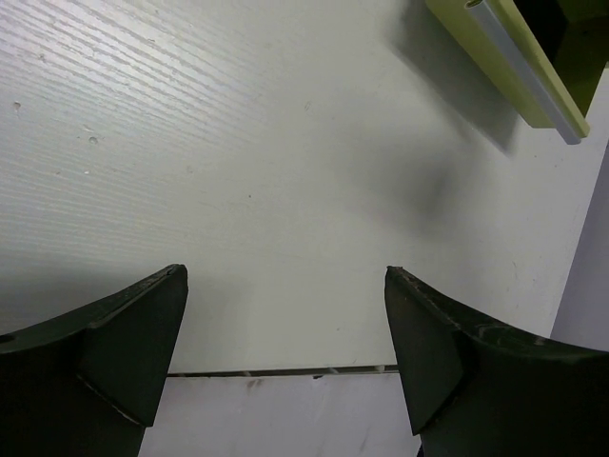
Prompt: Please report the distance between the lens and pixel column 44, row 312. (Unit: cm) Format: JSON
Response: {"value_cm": 19.6}

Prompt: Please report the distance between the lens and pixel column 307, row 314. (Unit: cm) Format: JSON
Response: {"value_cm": 30.8}

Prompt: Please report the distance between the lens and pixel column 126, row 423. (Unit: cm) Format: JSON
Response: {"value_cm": 9.9}

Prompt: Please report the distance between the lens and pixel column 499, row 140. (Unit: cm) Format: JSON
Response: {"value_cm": 43.2}

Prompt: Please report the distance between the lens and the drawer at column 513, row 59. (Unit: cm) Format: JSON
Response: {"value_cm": 29.8}

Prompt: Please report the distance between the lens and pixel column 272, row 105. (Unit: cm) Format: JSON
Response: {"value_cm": 25.1}

